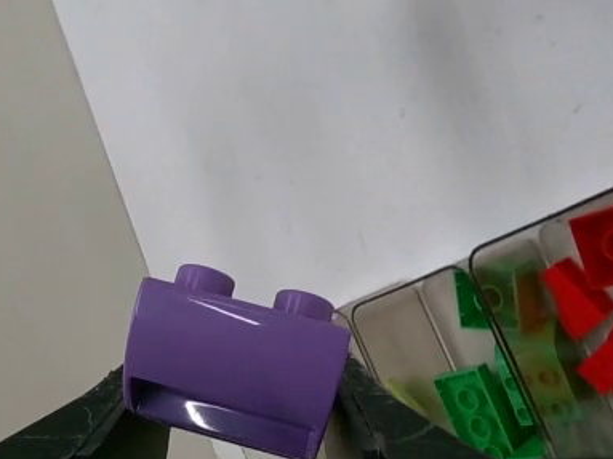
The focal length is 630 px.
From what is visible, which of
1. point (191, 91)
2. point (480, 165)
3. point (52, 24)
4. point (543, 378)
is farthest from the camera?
point (52, 24)

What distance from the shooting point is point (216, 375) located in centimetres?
9.4

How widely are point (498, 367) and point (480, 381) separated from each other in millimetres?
11

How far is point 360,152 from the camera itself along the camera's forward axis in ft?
1.238

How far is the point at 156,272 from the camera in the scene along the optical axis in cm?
58.3

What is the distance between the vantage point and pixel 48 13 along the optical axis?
604 millimetres

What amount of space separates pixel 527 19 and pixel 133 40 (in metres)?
0.336

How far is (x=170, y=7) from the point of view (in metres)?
0.477

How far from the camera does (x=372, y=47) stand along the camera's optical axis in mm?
356

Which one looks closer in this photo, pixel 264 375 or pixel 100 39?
pixel 264 375

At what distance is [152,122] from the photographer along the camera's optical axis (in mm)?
529

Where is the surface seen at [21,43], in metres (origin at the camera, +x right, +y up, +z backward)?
(-0.263, 0.171, -0.578)

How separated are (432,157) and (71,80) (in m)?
0.401

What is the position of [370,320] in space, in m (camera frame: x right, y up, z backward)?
(0.040, -0.058, -0.397)

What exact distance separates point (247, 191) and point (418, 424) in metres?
0.377

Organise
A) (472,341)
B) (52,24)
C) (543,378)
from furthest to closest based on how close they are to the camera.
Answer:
(52,24) → (472,341) → (543,378)

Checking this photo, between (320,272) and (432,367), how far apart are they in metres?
0.100

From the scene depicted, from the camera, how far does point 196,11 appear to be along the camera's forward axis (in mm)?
457

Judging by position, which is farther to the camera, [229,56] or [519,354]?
[229,56]

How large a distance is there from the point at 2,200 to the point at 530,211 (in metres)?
0.425

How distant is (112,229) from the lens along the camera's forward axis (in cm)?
57.9

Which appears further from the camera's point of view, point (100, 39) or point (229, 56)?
point (100, 39)

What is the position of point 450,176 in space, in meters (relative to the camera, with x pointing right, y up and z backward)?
(0.075, 0.027, -0.338)
